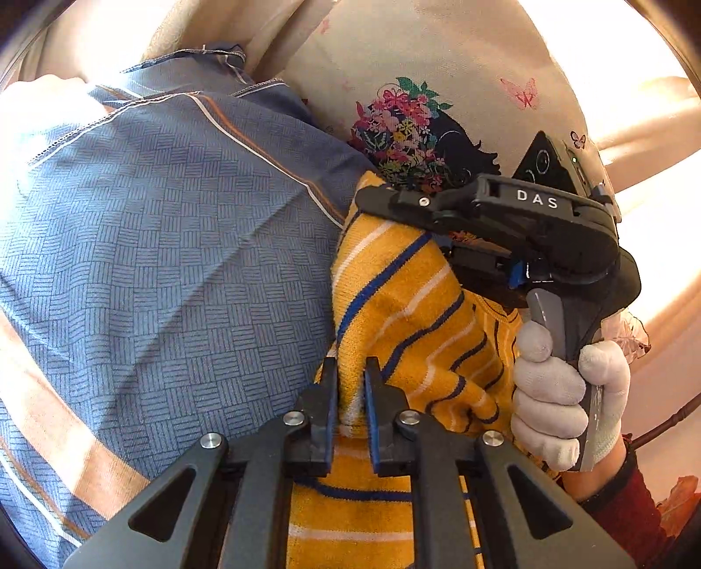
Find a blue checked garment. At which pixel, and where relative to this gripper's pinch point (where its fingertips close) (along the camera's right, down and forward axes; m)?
(153, 241), offset (-0.088, -0.059, -0.034)

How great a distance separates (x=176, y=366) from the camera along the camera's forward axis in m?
0.083

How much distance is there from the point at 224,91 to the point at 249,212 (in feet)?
0.505

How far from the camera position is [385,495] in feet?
0.323

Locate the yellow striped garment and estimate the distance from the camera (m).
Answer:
(394, 306), 0.130 m

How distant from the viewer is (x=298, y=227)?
16.1cm

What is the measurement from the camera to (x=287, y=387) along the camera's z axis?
10.9 centimetres

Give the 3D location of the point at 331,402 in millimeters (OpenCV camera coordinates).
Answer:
(-7, 40, 92)

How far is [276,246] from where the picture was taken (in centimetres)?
14.4

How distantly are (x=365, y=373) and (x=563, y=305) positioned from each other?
114 mm

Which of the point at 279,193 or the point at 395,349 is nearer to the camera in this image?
the point at 395,349

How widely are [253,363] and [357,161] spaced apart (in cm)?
21.7

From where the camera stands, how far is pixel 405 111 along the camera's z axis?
199 mm

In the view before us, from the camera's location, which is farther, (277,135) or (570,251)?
(277,135)

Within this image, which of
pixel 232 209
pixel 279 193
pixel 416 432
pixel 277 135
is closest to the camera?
pixel 416 432

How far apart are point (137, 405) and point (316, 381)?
0.077 m

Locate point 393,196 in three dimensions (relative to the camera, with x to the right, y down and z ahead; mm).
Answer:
(24, -53, 139)

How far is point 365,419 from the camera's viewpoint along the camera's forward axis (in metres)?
0.106

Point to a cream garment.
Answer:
(415,64)

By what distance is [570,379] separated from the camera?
9.6 centimetres
